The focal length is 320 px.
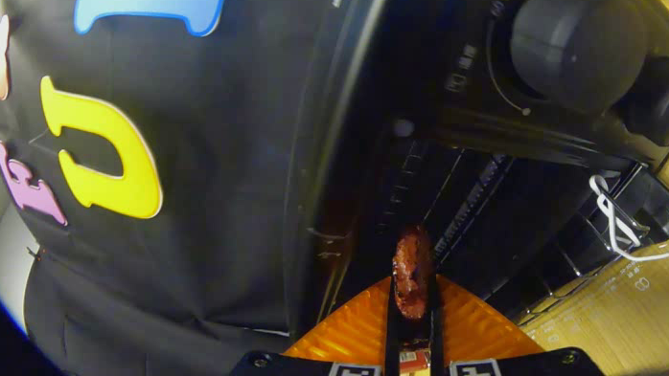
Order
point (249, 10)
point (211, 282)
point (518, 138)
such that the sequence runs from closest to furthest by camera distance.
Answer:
point (518, 138) < point (249, 10) < point (211, 282)

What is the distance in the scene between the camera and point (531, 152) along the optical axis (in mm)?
85

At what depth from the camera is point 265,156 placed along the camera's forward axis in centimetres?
45.3

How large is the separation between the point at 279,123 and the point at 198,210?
257 mm

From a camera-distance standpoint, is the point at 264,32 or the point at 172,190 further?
the point at 172,190

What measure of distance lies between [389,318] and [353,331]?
15mm

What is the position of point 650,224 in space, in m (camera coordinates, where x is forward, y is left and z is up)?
(0.089, -0.148, -0.028)

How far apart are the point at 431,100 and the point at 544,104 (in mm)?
35

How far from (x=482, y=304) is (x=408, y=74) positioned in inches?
3.89

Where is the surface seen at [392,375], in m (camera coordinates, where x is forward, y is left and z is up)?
(0.072, -0.012, -0.061)

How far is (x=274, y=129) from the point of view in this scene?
1.384ft

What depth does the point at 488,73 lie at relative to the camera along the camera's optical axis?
61 millimetres

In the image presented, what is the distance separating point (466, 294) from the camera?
0.111 metres

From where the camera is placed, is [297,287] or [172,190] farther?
[172,190]

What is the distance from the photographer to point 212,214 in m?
0.534

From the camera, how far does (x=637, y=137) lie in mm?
81

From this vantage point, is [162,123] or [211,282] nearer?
[162,123]

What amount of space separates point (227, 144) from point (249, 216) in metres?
0.160

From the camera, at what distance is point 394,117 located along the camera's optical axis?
6.9 cm

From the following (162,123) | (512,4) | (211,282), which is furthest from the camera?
(211,282)

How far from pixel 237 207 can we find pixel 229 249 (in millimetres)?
119

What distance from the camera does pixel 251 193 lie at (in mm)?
503

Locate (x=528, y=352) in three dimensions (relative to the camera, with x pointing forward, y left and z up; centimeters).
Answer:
(6.8, -5.4, -6.1)
